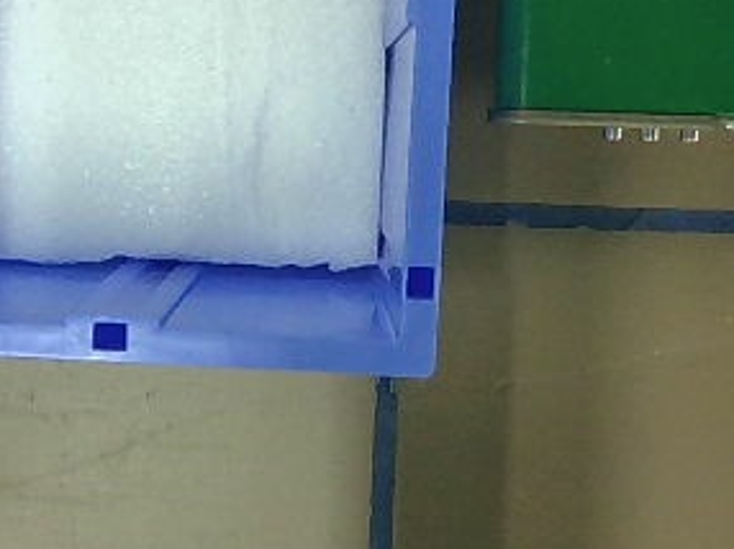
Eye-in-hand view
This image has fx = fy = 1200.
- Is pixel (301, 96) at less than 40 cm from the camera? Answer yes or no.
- no
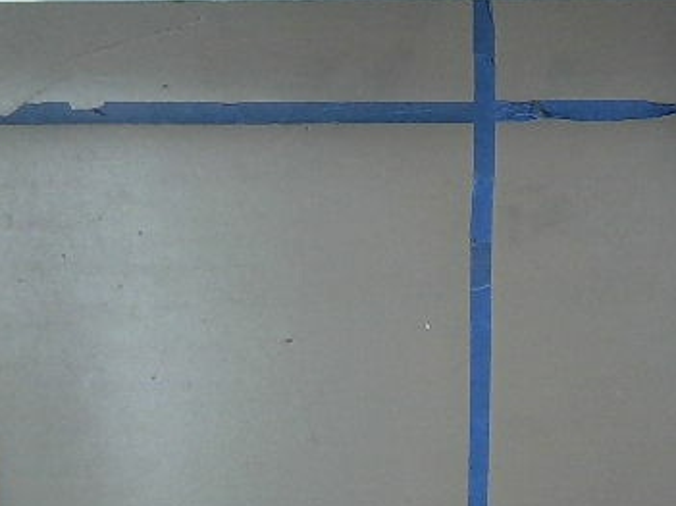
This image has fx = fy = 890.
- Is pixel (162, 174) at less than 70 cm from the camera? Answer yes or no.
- yes
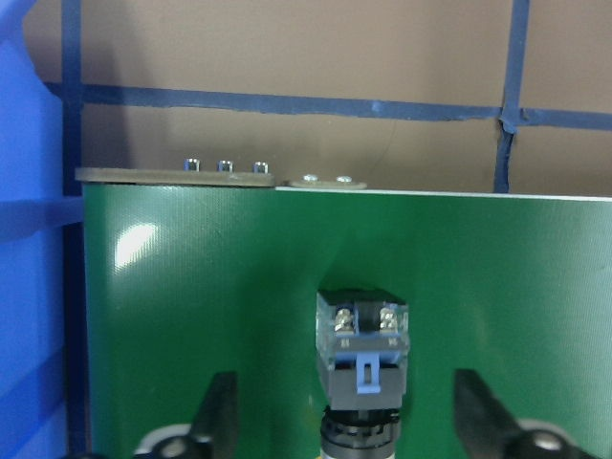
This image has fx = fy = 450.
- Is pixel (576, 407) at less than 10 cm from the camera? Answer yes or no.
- no
